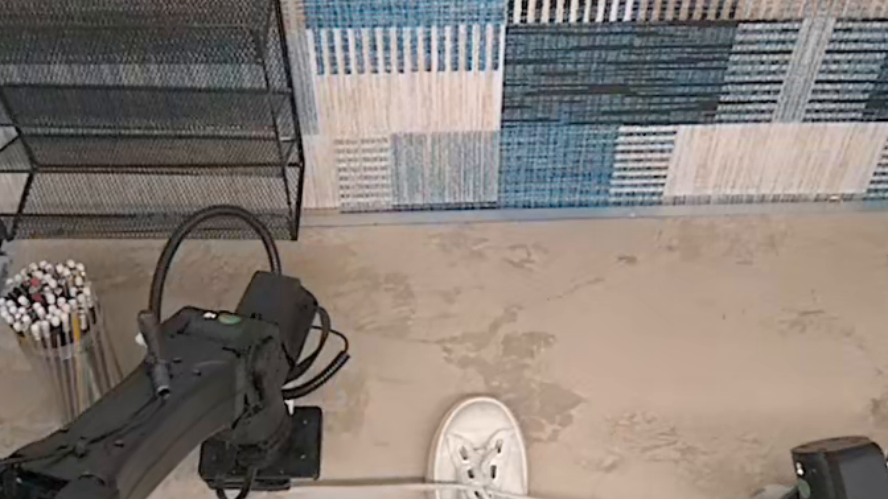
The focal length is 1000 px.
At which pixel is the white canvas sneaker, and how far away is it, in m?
(482, 494), 0.910 m
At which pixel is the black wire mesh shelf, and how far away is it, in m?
(109, 83), 1.114 m
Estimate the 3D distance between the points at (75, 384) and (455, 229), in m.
0.481
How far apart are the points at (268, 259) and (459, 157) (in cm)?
39.4
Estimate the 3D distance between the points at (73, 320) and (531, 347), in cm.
47.8
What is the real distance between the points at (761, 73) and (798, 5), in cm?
8.7
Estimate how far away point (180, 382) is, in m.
0.627
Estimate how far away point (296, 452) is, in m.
0.846
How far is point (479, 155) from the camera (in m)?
1.208
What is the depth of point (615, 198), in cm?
126.0
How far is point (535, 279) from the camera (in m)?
1.164
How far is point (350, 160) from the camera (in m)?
1.202
